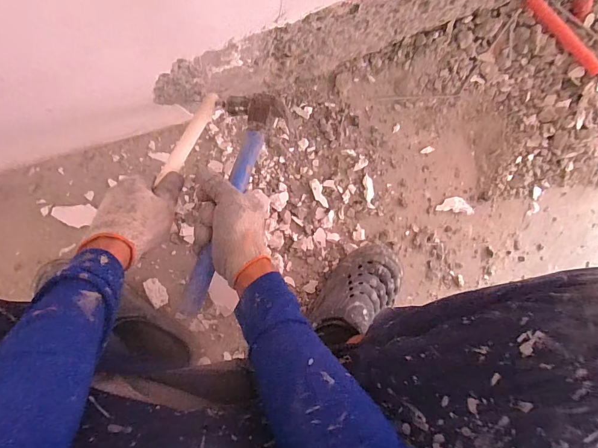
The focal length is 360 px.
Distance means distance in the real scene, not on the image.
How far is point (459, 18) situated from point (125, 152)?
0.64 m

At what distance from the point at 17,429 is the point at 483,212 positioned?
2.524ft

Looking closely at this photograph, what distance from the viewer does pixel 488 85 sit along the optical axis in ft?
2.34

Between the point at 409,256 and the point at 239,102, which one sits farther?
the point at 409,256

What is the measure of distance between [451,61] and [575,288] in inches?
20.47

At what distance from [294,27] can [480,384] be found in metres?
0.46

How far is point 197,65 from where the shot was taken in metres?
0.47

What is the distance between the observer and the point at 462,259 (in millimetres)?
724

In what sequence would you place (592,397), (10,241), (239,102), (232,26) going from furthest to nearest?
(10,241) → (239,102) → (232,26) → (592,397)

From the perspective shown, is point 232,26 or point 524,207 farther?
point 524,207

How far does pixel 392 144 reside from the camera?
69.9 centimetres

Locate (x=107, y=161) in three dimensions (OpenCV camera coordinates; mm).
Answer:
(-334, -108, 607)

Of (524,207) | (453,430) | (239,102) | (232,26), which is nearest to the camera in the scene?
(453,430)

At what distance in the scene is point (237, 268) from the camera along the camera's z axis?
407mm

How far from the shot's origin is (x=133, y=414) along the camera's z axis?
0.34 meters

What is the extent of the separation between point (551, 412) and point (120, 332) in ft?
1.63

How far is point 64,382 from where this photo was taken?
0.28 meters

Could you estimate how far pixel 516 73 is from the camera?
28.52 inches

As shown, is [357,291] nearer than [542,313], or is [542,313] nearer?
[542,313]

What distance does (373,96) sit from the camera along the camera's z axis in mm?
697

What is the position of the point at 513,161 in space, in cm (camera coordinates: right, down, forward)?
(41.4, -12.0, 72.3)

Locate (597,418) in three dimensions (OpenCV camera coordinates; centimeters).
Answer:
(22.5, 14.9, 27.3)

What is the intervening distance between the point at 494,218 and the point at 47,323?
75.6 centimetres
